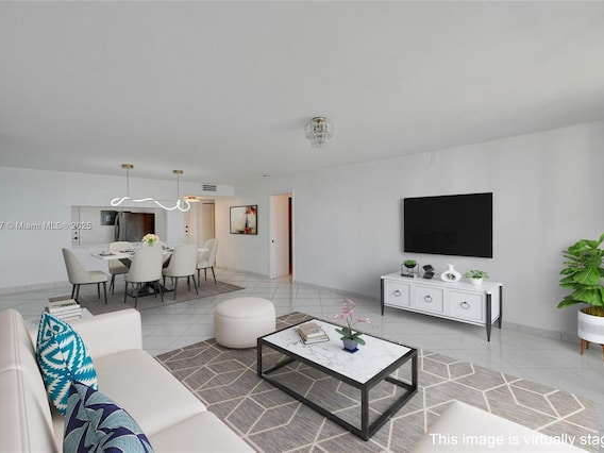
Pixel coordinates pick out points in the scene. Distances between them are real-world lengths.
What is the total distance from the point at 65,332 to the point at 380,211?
4250 mm

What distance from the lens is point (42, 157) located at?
444cm

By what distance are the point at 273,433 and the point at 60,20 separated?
255cm

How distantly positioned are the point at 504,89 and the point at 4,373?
3.21 meters

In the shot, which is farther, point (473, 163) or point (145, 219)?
point (145, 219)

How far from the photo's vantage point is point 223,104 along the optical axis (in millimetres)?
2512

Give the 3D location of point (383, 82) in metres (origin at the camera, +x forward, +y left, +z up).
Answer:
(2.15, -0.58, 1.03)

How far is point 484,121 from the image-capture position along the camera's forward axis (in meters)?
3.03

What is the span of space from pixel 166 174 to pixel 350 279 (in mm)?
4201

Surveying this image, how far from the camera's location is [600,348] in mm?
3090

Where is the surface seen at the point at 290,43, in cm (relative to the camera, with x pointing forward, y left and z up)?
(167, 6, 102)

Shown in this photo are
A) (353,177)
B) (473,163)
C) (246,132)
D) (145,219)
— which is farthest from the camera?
(145,219)

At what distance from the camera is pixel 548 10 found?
4.77ft

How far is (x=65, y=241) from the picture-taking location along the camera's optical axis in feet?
19.1

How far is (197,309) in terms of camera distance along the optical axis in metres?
4.39

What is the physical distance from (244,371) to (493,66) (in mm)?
2953

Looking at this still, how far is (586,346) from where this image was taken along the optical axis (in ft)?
9.96

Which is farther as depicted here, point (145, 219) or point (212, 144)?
point (145, 219)

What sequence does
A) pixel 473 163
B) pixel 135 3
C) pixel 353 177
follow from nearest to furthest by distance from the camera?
pixel 135 3 → pixel 473 163 → pixel 353 177

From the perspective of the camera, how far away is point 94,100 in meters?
2.38

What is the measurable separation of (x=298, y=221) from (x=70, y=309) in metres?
4.21

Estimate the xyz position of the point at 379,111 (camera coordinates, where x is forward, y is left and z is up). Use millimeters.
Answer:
(2701, -692, 1037)

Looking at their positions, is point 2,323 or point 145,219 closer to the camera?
point 2,323
